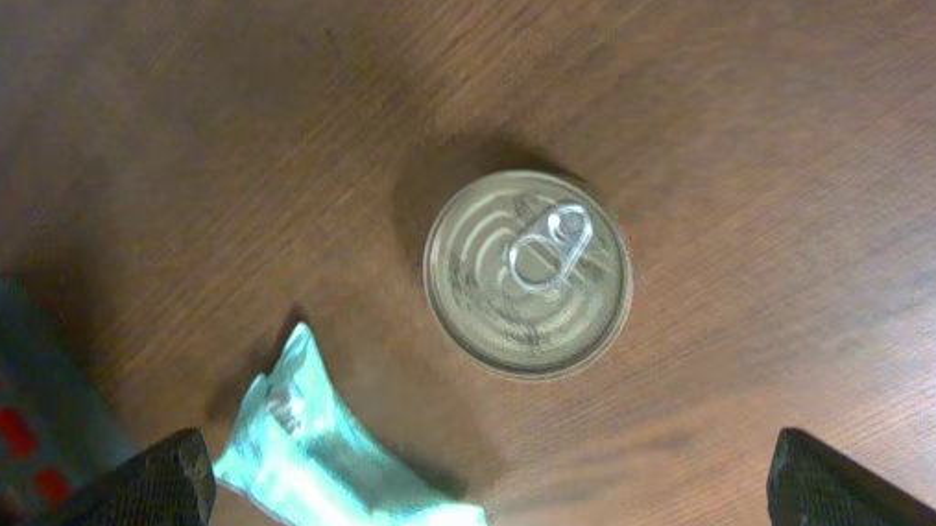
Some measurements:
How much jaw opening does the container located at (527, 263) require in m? 0.076 m wide.
